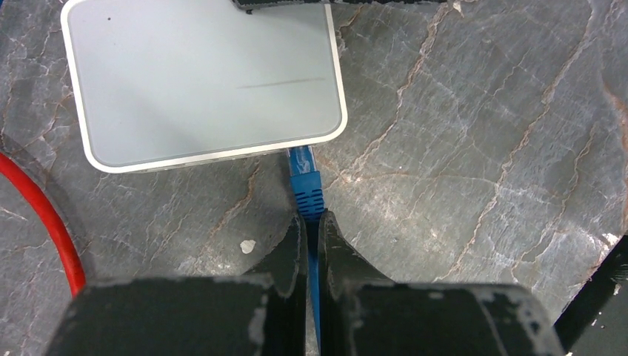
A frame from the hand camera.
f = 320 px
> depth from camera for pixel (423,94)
It's roughly 160 mm from the lens.
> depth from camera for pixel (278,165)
It's roughly 152 mm from the lens.
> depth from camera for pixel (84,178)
It's roughly 142 mm from the lens.
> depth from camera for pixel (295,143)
It's roughly 129 mm from the lens.
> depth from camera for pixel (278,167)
It's roughly 152 mm from the lens.
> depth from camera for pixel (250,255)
It's roughly 151 mm from the lens.
